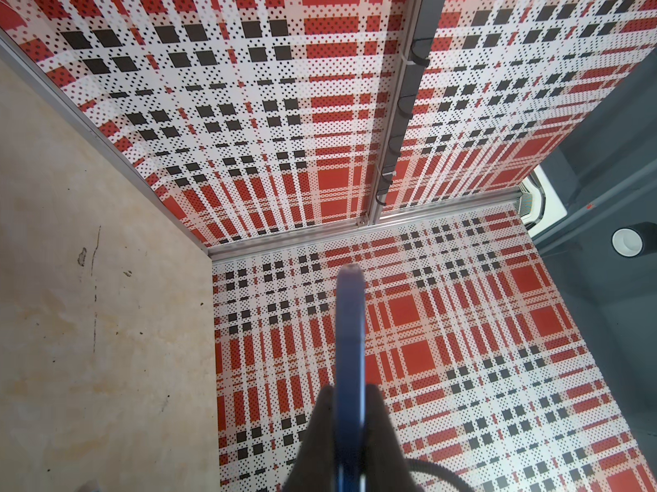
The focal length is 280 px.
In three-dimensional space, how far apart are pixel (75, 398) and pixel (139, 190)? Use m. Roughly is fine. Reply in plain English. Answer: About 0.31 metres, straight-line.
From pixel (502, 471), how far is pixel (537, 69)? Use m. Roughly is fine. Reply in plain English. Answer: Roughly 0.77 metres in a straight line.
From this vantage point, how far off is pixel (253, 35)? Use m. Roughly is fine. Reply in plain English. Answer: 0.36 metres from the camera.
